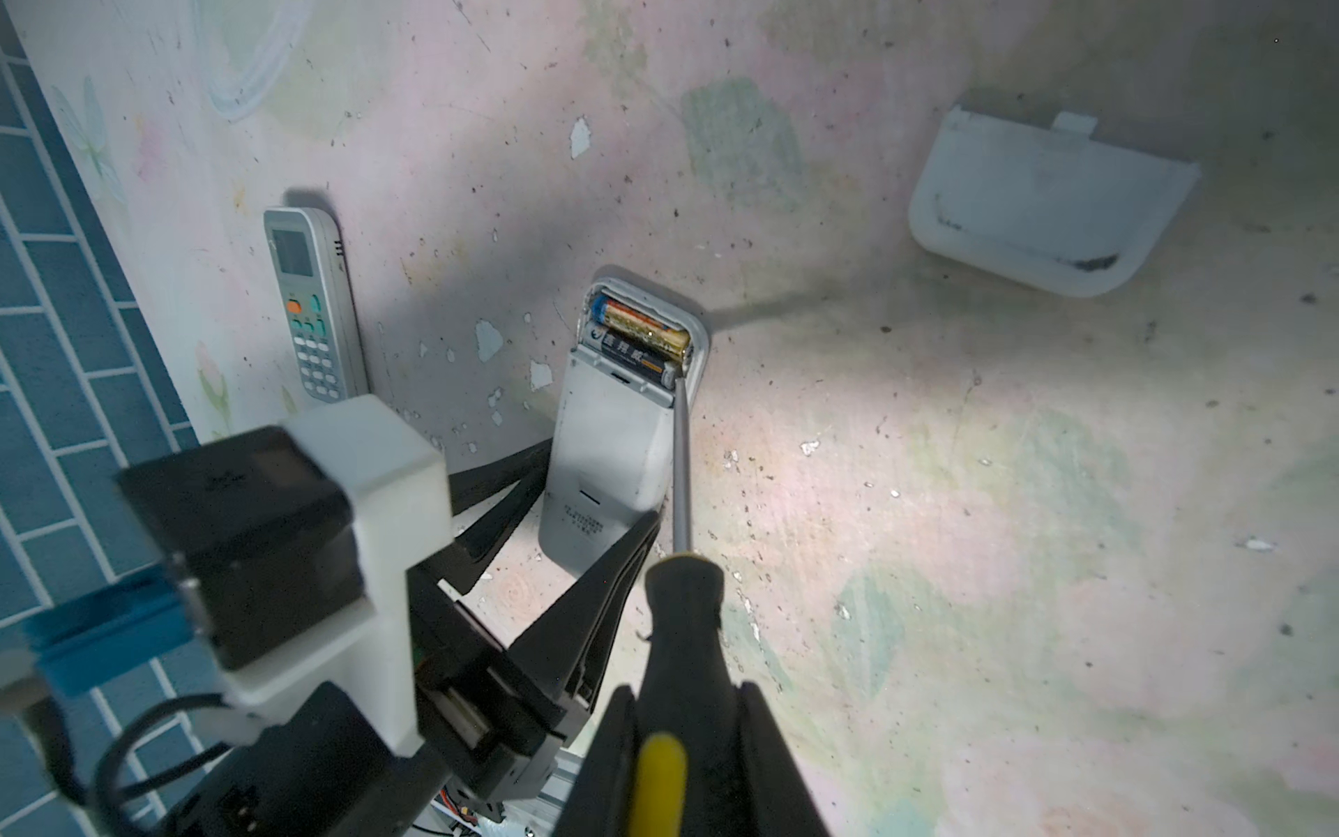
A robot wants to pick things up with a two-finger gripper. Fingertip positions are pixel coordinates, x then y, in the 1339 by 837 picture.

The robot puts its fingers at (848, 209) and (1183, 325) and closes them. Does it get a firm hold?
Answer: No

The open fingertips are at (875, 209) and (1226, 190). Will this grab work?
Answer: No

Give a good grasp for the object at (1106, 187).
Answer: [[872, 150], [1234, 261]]

